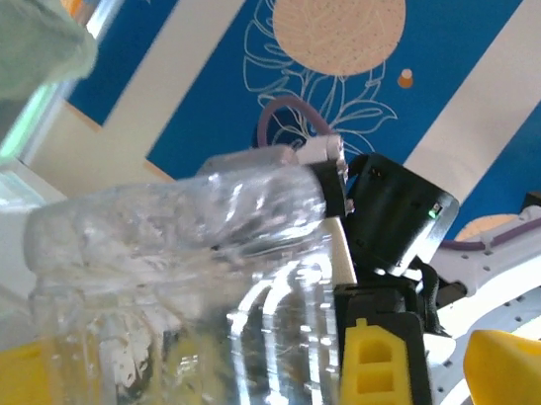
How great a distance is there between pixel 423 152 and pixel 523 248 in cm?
38.2

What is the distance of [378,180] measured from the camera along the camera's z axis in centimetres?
22.2

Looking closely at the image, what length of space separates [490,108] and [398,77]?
16.4cm

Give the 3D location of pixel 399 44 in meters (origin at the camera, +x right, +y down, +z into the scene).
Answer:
(0.226, -0.278, 0.682)

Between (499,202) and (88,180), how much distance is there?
30.73 inches

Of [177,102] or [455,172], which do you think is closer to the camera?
[455,172]

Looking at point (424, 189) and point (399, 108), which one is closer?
point (424, 189)

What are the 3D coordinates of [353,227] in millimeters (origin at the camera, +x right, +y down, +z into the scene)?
(48, 15, 223)

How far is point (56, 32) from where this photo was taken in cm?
27.7

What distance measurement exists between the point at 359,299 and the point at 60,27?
0.28 meters

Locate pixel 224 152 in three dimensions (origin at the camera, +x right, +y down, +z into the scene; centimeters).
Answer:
(-8.8, -9.5, 74.4)

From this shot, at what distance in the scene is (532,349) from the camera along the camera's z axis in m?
0.08

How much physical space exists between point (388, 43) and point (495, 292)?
1.680 feet

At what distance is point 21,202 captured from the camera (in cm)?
59.2

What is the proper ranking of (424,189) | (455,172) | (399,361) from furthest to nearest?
1. (455,172)
2. (424,189)
3. (399,361)

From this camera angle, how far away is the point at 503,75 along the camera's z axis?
2.151 ft

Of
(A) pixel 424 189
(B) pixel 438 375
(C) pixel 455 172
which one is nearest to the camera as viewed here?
(A) pixel 424 189

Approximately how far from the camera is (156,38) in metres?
0.76

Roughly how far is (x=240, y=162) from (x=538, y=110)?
69.3 cm

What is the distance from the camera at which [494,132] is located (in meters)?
0.66

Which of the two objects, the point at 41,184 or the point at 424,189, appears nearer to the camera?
the point at 424,189

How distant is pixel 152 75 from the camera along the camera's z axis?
760mm

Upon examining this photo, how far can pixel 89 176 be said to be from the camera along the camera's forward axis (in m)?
0.79
